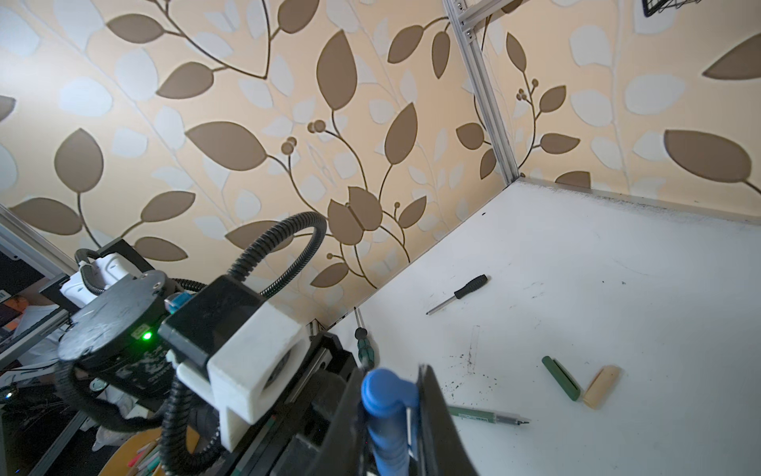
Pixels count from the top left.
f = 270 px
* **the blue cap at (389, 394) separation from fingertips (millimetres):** 18
